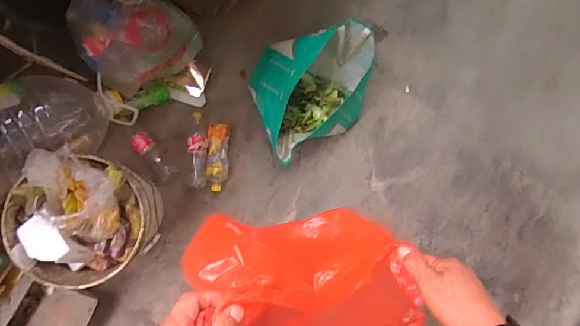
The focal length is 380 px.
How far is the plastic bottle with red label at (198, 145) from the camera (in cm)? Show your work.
Edge pixels: (197, 111), (197, 188)
Physical size ≈ 24.4 cm
Apparent size = 188 - 111 = 77 px
Distance from the camera = focal length × physical size / apparent size = 380 × 24.4 / 77 = 120.4 cm
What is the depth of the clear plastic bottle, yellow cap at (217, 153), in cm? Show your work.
Edge pixels: (218, 123), (216, 192)
Physical size ≈ 22.3 cm
Apparent size = √((218 - 216)² + (192 - 123)²) = 69 px
Distance from the camera = focal length × physical size / apparent size = 380 × 22.3 / 69 = 122.8 cm
